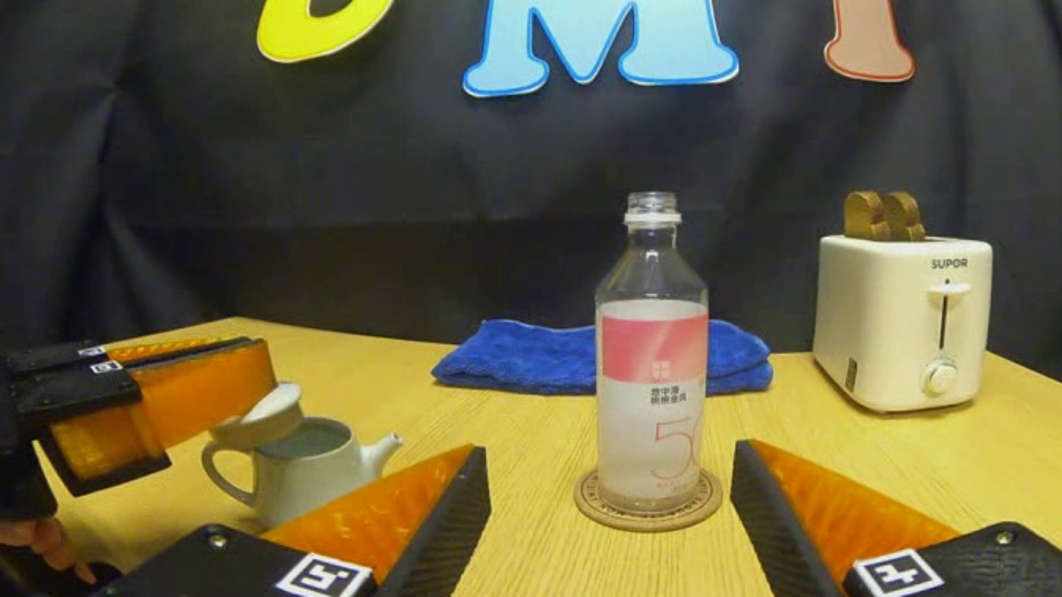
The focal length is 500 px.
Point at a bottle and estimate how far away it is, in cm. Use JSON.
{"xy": [649, 294], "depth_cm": 24.6}
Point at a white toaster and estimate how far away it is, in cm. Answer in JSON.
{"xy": [901, 291], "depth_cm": 35.7}
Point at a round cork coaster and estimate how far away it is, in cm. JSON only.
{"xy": [706, 499], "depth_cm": 26.2}
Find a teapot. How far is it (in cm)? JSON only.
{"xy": [313, 465], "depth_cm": 19.0}
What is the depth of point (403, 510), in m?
0.102
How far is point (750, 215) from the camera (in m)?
0.614
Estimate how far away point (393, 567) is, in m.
0.076
